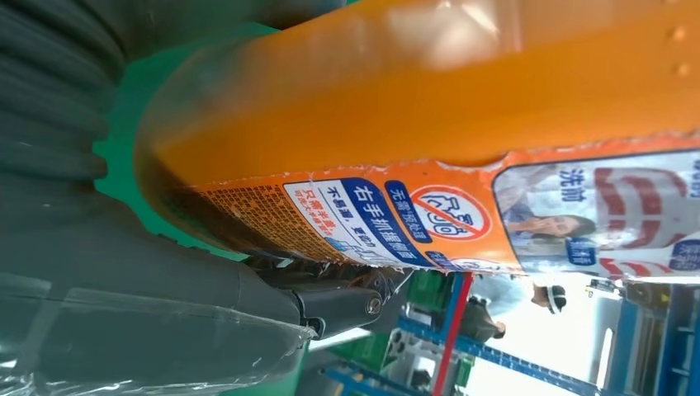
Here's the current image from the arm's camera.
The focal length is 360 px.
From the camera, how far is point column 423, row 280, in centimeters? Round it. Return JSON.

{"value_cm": 218}

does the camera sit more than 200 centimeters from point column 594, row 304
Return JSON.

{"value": true}

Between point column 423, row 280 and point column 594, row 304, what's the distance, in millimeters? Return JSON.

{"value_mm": 3485}

